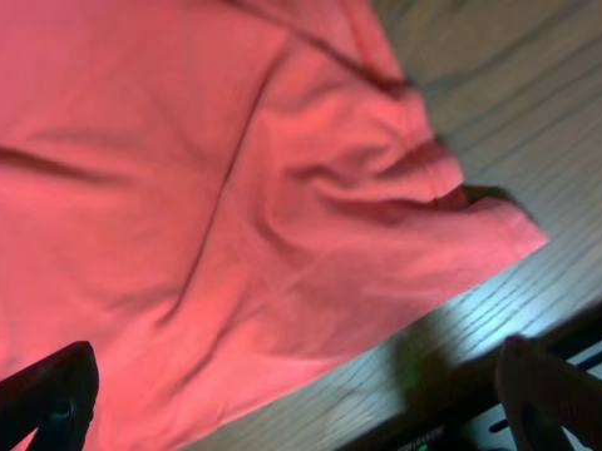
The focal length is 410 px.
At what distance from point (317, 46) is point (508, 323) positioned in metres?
0.223

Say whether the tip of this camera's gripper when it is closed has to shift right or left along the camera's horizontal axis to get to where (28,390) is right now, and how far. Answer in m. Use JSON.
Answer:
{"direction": "left", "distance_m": 0.047}

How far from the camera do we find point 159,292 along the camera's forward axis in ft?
1.059

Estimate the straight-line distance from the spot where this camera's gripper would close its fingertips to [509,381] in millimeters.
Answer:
49

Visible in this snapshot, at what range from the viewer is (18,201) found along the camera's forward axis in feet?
1.051

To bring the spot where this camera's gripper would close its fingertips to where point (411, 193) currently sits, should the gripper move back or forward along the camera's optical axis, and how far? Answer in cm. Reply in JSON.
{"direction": "forward", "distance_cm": 17.0}

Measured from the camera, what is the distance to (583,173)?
24.5 centimetres

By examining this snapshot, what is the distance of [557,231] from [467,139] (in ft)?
0.268

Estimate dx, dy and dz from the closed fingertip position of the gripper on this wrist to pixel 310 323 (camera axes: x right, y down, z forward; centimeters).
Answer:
(0.9, 3.9, 21.1)

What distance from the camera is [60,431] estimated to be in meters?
0.083

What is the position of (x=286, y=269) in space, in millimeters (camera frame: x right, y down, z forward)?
(-10, 32, 297)

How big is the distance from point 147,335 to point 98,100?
18.8 cm

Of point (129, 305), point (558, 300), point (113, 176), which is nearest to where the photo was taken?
point (558, 300)

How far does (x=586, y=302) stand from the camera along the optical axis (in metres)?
0.266

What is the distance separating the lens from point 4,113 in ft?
0.994

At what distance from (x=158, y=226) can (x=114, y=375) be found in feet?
0.501

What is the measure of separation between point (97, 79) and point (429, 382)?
32.5 centimetres

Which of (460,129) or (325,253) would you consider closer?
(460,129)

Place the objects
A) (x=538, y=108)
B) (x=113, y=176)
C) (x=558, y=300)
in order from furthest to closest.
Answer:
(x=113, y=176), (x=558, y=300), (x=538, y=108)

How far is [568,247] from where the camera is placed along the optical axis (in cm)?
25.8

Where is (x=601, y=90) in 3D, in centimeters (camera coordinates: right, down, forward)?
(17.0, -7.6, 23.1)

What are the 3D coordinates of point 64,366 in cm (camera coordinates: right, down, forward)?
(-4.9, 2.9, 8.2)

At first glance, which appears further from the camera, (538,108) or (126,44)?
(126,44)

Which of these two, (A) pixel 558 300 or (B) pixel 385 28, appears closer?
(B) pixel 385 28

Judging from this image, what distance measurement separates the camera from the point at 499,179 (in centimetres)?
25.4

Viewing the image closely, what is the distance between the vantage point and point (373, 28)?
0.798 feet

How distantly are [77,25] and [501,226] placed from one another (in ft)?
1.025
